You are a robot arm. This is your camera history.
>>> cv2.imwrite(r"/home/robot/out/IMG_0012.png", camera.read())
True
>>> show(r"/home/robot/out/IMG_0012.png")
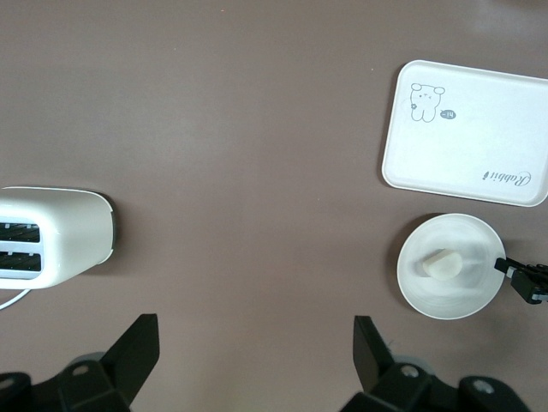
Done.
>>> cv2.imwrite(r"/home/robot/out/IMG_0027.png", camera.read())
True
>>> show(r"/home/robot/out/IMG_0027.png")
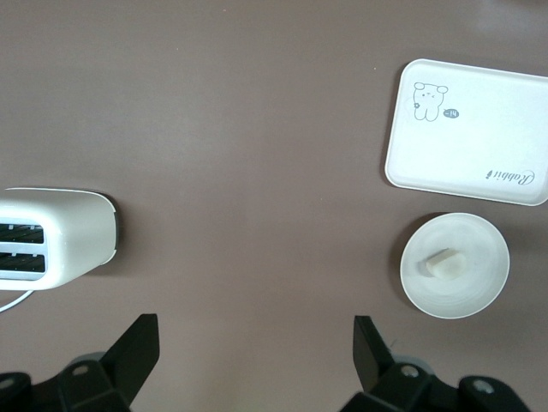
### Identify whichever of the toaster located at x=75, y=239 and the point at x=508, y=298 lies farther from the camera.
the point at x=508, y=298

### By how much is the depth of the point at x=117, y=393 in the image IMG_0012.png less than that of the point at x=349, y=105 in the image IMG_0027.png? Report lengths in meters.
0.490 metres

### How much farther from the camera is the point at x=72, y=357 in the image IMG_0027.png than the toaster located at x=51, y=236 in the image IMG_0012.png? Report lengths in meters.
0.188 metres

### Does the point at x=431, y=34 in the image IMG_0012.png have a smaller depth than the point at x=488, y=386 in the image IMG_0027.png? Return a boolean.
false

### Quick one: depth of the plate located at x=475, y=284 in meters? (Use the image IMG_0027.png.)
approximately 0.619 metres

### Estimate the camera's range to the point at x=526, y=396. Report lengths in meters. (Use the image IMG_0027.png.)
approximately 0.652 metres

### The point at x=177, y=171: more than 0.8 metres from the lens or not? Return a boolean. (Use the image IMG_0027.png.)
false

